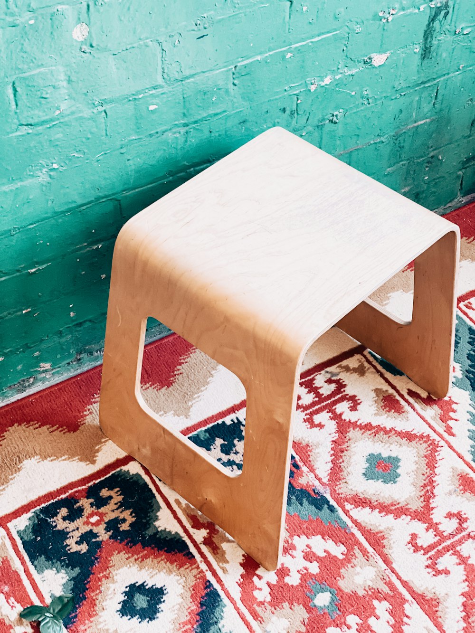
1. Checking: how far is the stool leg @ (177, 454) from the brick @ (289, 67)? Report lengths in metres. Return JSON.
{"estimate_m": 0.66}
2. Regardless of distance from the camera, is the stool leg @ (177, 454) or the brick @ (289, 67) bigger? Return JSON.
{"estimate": "stool leg"}
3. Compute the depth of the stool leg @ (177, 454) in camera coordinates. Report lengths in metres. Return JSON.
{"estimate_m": 1.80}
